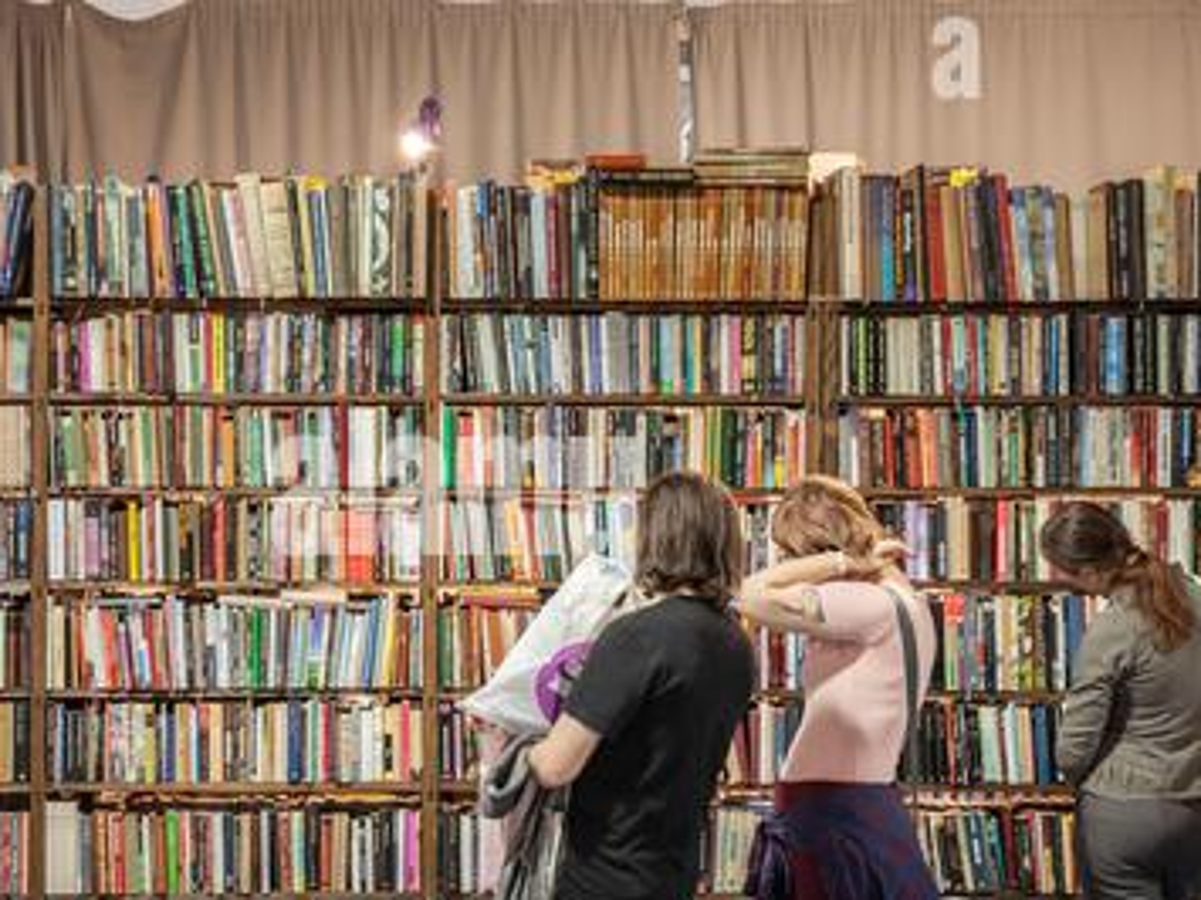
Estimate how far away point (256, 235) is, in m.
5.344
